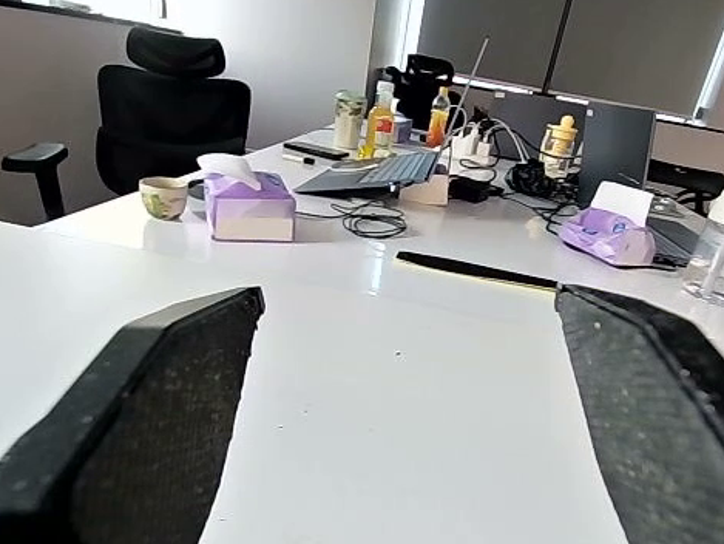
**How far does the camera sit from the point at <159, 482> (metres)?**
0.065 metres

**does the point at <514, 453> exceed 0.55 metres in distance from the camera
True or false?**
false

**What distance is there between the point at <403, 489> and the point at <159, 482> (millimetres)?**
235 millimetres

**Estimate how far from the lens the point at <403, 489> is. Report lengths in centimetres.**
27.2 centimetres

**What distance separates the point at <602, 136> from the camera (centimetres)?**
87.1 centimetres

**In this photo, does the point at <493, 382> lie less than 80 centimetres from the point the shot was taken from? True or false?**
true

